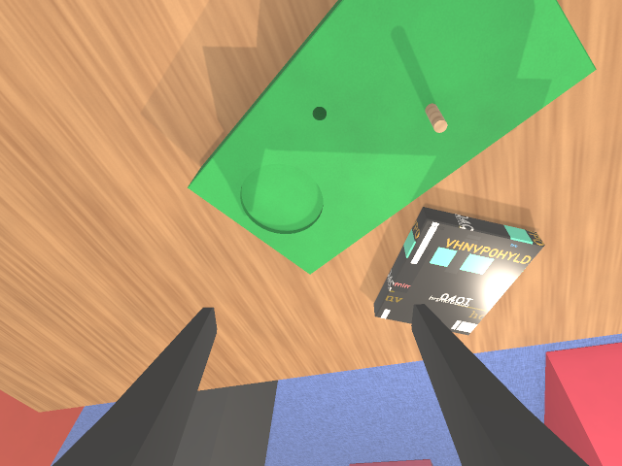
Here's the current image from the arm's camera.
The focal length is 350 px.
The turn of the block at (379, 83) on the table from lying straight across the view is 47°.
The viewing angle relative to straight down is 39°.
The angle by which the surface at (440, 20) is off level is 0°.
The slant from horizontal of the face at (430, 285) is 0°.
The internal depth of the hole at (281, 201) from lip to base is 3 millimetres.
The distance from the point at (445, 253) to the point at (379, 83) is 117 millimetres.
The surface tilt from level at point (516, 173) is 0°.
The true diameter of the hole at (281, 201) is 46 millimetres.
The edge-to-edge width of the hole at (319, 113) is 6 millimetres.
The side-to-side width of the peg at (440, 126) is 5 millimetres.
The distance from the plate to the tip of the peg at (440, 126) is 20 millimetres.
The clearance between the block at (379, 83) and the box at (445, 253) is 22 millimetres.
